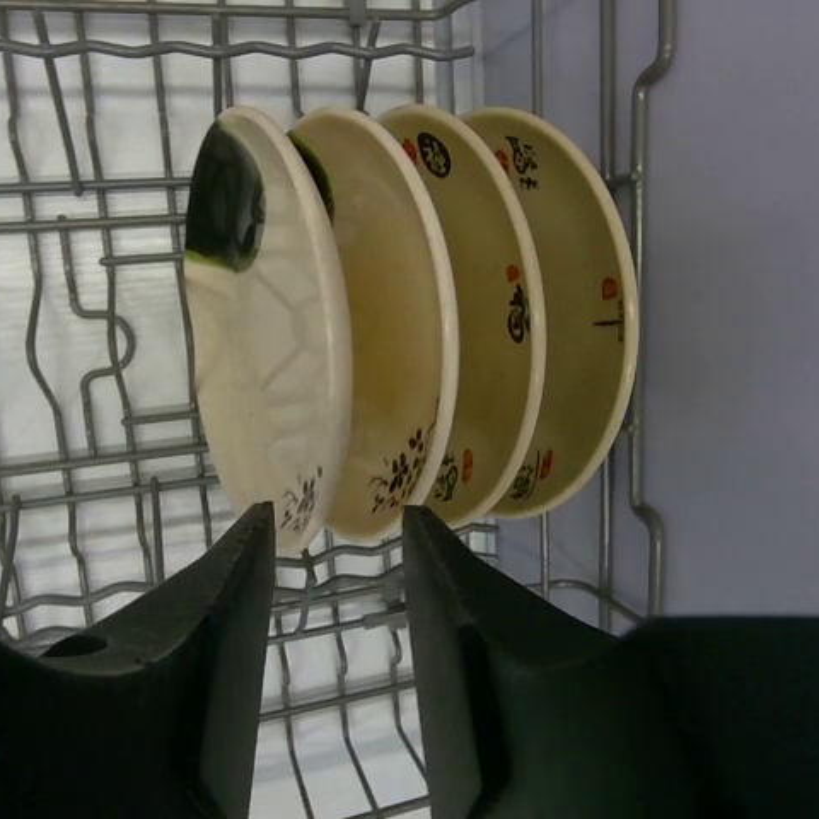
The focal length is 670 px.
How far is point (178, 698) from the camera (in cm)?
6.3
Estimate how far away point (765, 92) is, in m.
0.209
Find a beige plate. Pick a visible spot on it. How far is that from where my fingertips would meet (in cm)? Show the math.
Where the fingertips would meet: at (335, 519), depth ≈ 14.9 cm
Beige plate: at (587, 272), depth ≈ 21.4 cm
Ahead = object depth - fingertip depth = 21.4 - 14.9 = 6.5 cm
Right of the fingertips ≈ 8.0 cm
Down from the fingertips ≈ -6.9 cm
Straight-line distance = sqrt(ahead^2 + right^2 + down^2) = sqrt(6.5^2 + 8.0^2 + (-6.9)^2) = 12.4 cm
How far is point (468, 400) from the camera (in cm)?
22.7
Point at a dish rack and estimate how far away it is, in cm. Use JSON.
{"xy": [4, 470], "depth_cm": 28.5}
